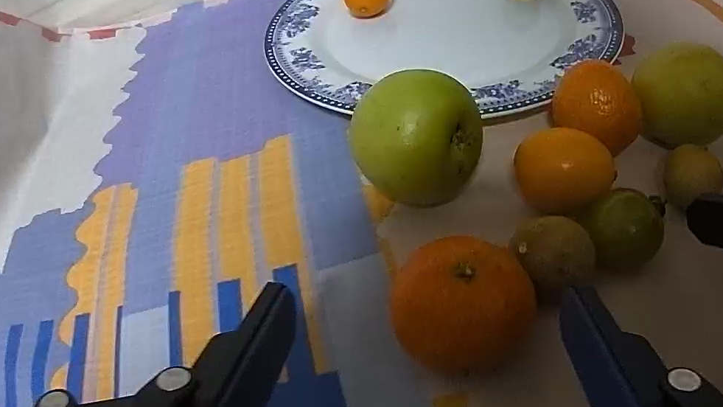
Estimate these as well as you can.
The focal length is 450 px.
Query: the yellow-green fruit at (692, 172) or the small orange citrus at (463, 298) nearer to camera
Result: small orange citrus
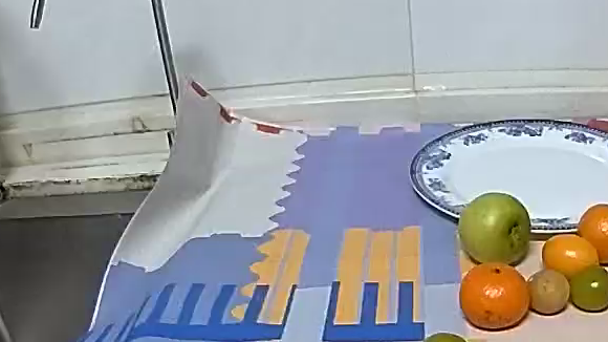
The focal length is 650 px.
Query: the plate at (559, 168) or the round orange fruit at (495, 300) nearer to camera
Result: round orange fruit
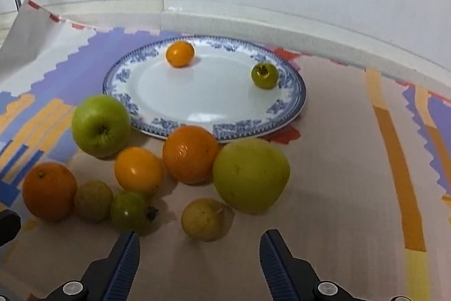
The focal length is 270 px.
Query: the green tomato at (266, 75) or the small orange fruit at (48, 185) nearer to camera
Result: small orange fruit
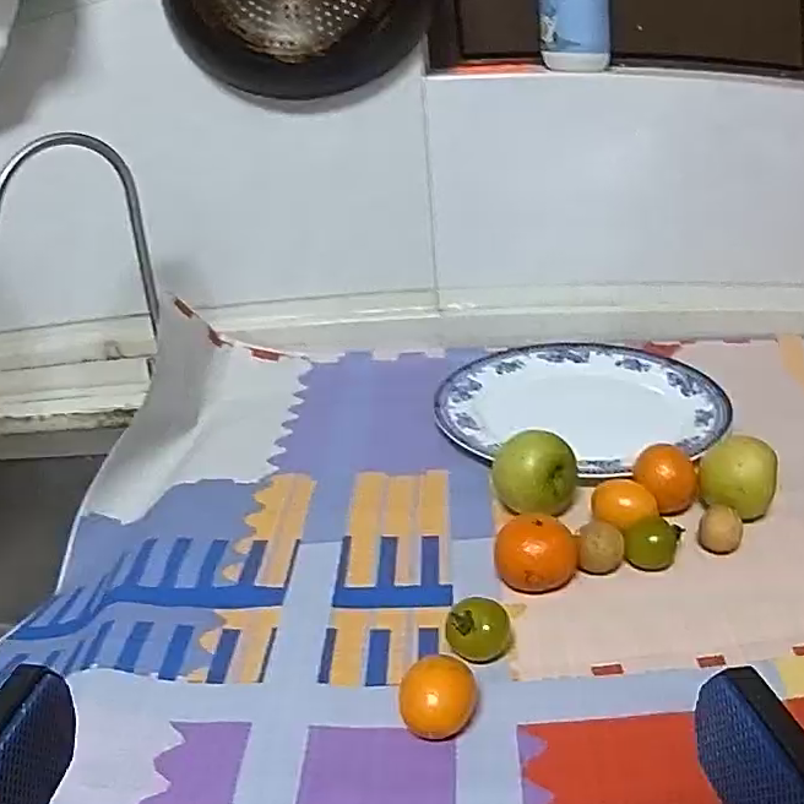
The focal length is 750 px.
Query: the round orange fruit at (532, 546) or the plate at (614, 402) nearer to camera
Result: round orange fruit
